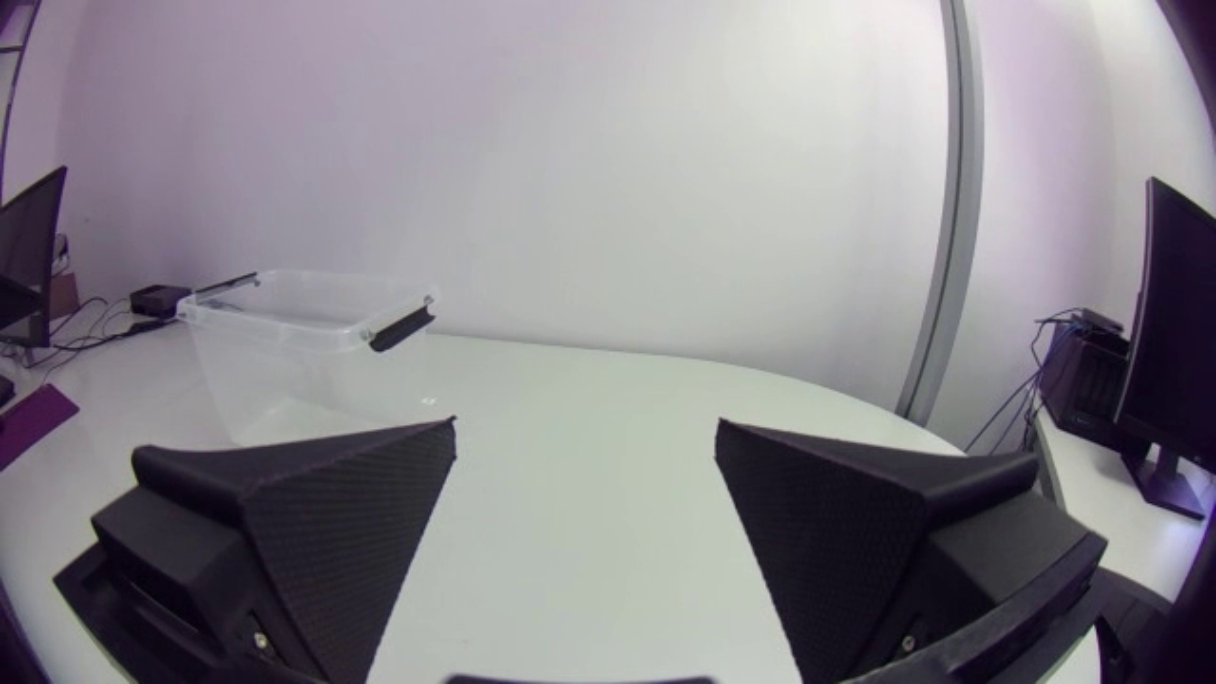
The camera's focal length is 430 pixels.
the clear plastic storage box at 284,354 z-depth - 304 millimetres
